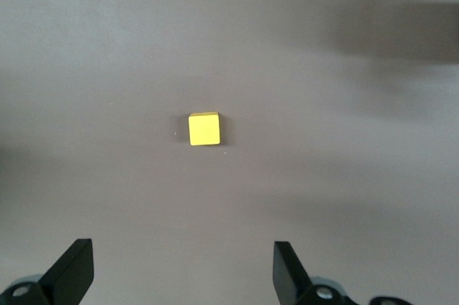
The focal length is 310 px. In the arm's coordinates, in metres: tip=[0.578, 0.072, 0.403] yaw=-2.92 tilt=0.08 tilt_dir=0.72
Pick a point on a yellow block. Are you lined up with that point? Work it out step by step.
Yellow block: pixel (203, 124)
Where the gripper would land: (213, 140)
Error right in the picture ≈ -0.016 m
Error up in the picture ≈ 0.027 m
Picture right, in the arm's axes = (cos(yaw), sin(yaw)) = (cos(-2.92), sin(-2.92)) = (-0.976, -0.220)
Picture up, in the arm's axes = (-sin(yaw), cos(yaw)) = (0.220, -0.976)
Move = error right · picture right + error up · picture up = -0.016 · (-0.976, -0.220) + 0.027 · (0.220, -0.976) = (0.022, -0.023) m
New position = tip + move = (0.578, 0.072) + (0.022, -0.023) = (0.600, 0.049) m
Distance to move = √(0.022² + (-0.023)²) = 0.032 m
Lined up (within 0.02 m)? 0.032 ≥ 0.02, so no
